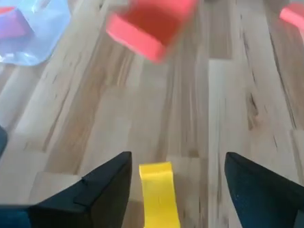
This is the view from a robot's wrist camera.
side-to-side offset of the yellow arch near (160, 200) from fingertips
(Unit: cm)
I need to move sideways to line up with the yellow arch near (160, 200), and the move is 1.2 centimeters left.
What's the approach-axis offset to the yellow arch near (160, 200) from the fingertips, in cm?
To be level with the yellow arch near (160, 200), the gripper must still advance 7.2 centimeters.
